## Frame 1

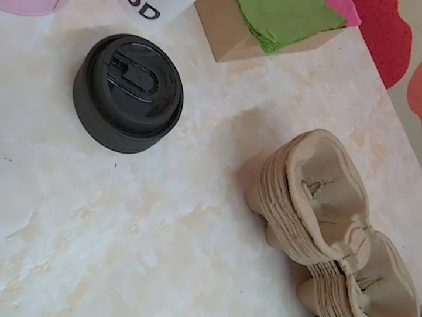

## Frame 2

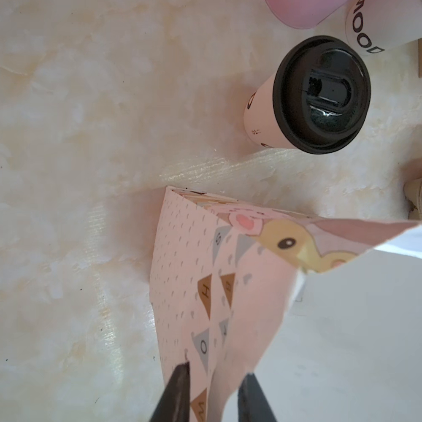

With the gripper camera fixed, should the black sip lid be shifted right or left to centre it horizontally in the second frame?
left
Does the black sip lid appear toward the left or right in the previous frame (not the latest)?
left
